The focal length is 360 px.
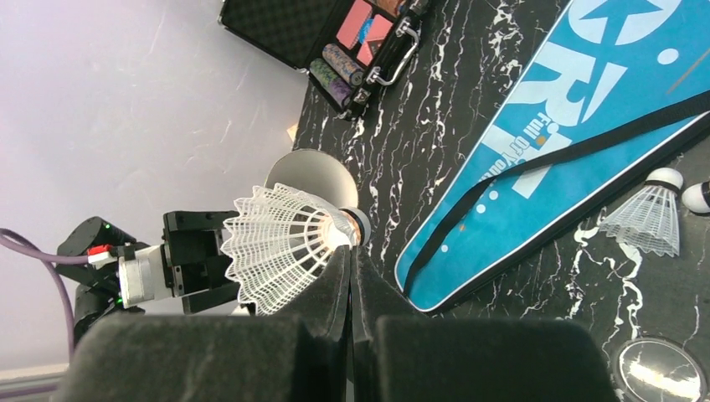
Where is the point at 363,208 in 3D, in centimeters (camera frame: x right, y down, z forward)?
(1.5, 0.8, 67.0)

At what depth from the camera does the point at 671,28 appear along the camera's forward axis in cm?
35.9

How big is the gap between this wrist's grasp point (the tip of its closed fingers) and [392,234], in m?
0.47

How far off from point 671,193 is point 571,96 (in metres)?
0.15

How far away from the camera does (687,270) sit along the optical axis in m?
0.33

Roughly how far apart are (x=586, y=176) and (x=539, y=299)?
150 mm

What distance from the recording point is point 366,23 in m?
0.71

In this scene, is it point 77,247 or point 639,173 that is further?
point 77,247

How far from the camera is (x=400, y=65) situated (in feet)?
2.10

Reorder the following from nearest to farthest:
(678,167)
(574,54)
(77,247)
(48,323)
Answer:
1. (678,167)
2. (77,247)
3. (574,54)
4. (48,323)

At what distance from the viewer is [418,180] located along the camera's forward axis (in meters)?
0.59

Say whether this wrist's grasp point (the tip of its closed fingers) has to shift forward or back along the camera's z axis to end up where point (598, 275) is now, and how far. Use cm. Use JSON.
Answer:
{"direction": "forward", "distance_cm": 23.2}

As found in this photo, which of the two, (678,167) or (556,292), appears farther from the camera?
(556,292)

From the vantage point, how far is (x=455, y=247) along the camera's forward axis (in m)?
0.50

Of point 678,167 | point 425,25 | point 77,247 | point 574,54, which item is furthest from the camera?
point 425,25

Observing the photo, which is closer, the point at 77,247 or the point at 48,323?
the point at 77,247

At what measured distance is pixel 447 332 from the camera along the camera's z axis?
0.106 ft

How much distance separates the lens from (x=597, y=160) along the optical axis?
0.39m

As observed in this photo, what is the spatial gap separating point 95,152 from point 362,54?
21.80 inches

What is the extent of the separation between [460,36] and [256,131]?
531 mm

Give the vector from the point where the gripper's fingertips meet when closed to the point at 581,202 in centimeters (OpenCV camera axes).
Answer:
(24.8, -2.3, 24.3)

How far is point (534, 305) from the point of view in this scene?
42.5 centimetres

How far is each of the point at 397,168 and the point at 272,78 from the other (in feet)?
1.50

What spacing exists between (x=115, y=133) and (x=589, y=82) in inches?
31.51

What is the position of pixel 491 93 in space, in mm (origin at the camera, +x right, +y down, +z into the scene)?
(193, -158, 510)

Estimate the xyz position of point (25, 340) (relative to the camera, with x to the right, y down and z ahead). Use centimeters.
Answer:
(-62.6, 25.7, 67.9)

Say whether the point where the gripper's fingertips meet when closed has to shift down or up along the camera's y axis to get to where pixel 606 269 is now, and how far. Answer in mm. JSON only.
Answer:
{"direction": "down", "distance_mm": 48}
